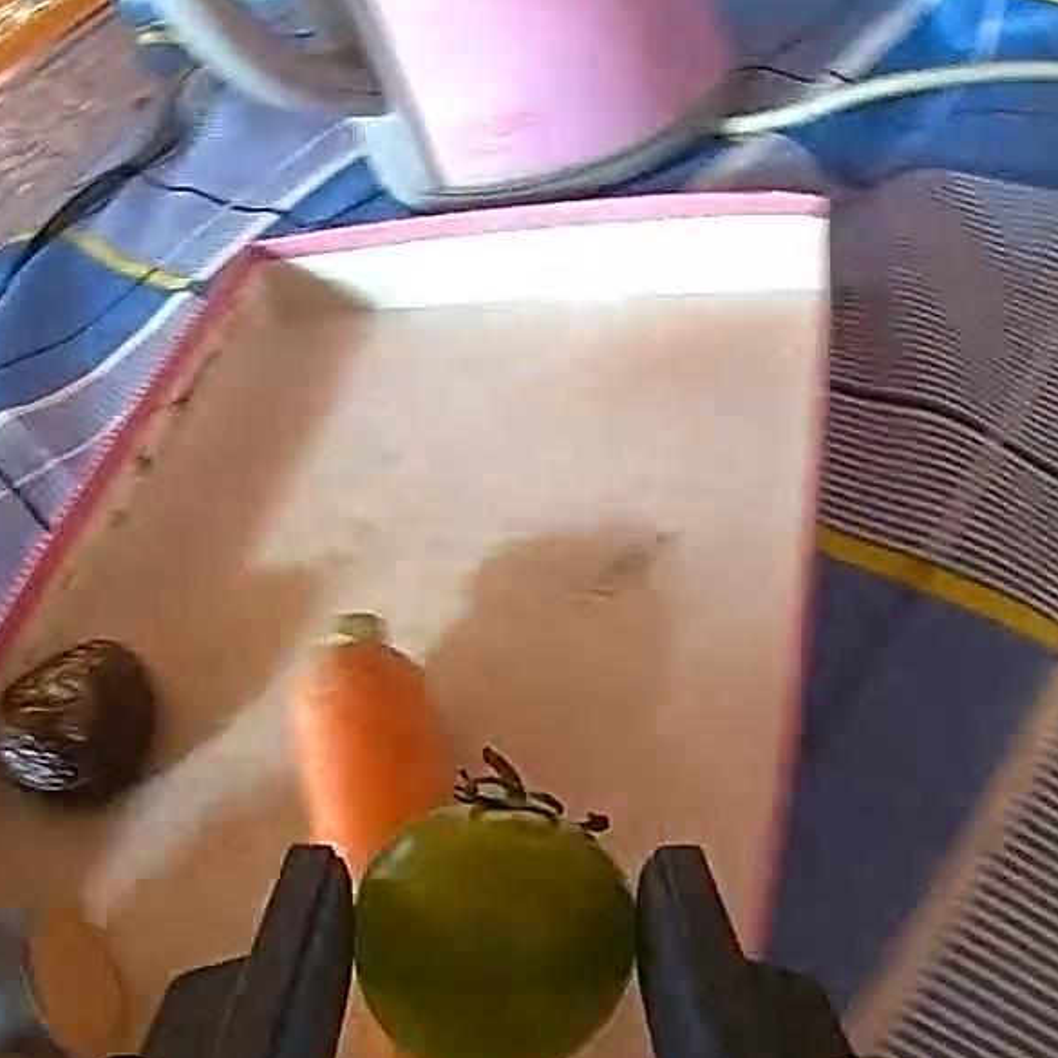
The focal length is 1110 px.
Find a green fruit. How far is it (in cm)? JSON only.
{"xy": [487, 919], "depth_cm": 11.6}
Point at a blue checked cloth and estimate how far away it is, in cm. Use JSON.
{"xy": [1010, 659], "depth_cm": 21.4}
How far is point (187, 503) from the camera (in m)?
0.310
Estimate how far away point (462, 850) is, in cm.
12.0
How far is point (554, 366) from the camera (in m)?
0.308
